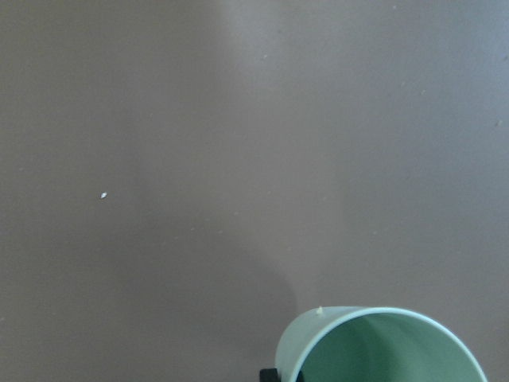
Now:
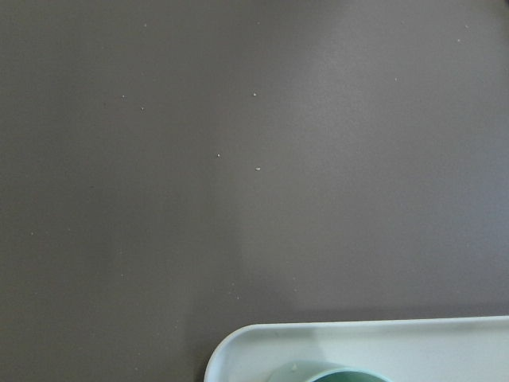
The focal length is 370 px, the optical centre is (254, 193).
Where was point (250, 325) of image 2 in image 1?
out of view
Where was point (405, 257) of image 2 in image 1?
out of view
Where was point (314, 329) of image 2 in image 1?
out of view
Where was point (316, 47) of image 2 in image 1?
out of view
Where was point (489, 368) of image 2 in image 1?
out of view
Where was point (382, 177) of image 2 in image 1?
out of view
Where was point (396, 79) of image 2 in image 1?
out of view
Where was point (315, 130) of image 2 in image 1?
out of view
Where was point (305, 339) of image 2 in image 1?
out of view
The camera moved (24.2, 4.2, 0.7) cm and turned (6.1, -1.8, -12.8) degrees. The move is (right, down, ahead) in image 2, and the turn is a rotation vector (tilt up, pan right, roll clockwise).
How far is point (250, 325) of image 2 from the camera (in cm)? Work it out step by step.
Same point in image 1: out of view, so can't triangulate
Depth by eye ~ 24.0 cm
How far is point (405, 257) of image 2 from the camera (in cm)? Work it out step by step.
Same point in image 1: out of view, so can't triangulate
Depth by eye ~ 27.9 cm
